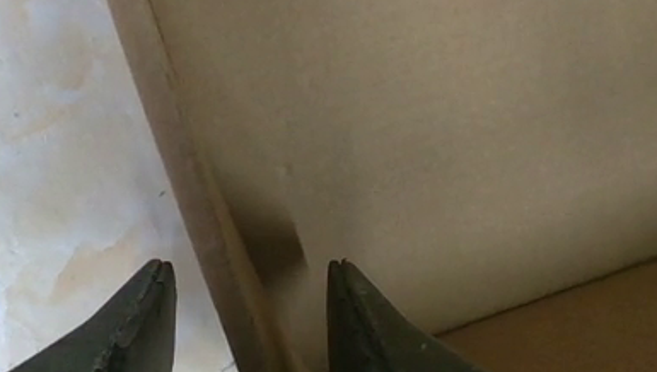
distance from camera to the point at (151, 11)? Roughly 13.1 cm.
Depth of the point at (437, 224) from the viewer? Roughly 15.9 cm.
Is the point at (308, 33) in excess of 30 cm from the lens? No.
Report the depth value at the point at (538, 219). Roughly 16.5 cm.
